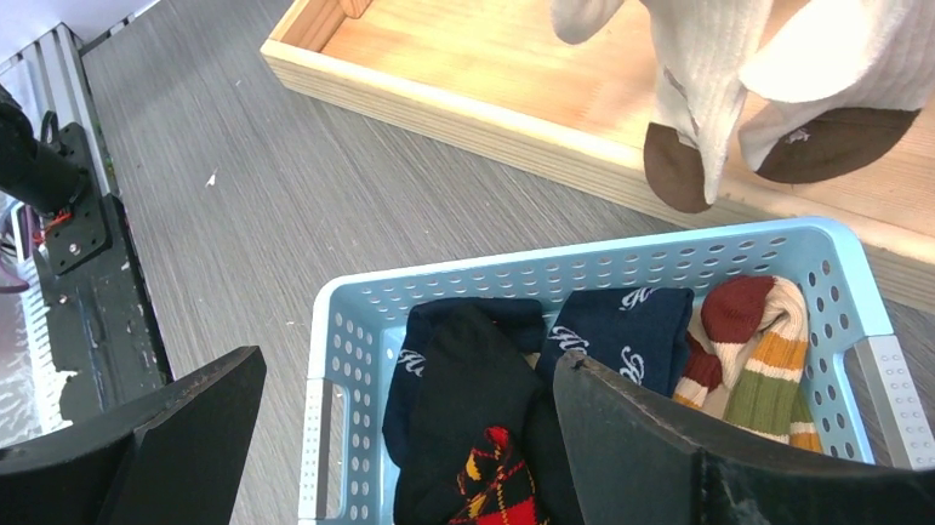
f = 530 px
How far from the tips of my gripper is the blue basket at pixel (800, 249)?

Something like 0.248 m.

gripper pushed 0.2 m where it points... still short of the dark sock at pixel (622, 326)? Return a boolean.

false

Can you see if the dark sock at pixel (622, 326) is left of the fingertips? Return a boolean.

false

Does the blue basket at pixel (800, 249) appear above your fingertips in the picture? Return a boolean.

True.

